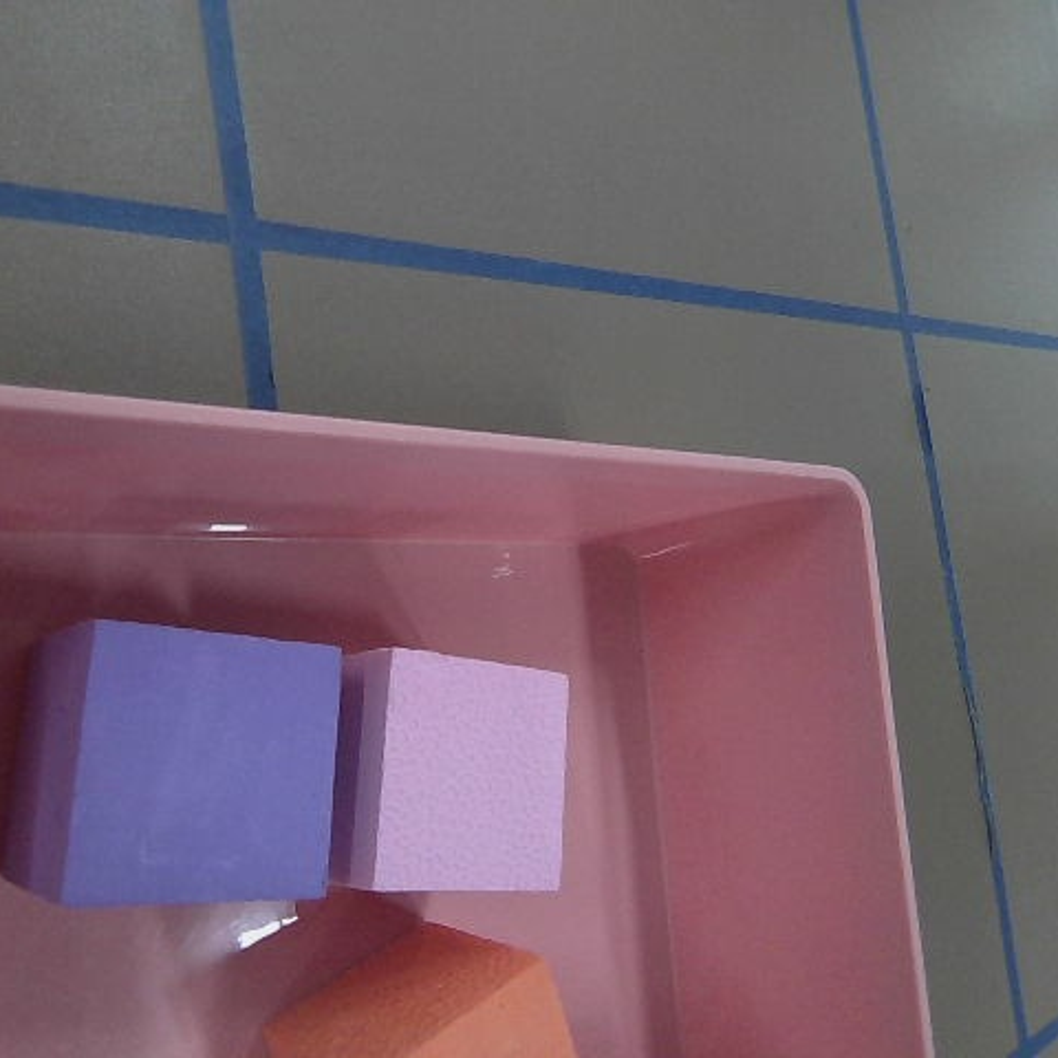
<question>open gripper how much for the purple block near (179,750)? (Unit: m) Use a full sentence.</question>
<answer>The purple block near (179,750) has a width of 0.076 meters.</answer>
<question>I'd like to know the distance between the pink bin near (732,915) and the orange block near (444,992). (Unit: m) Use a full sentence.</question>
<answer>The distance from the pink bin near (732,915) to the orange block near (444,992) is 0.139 meters.</answer>
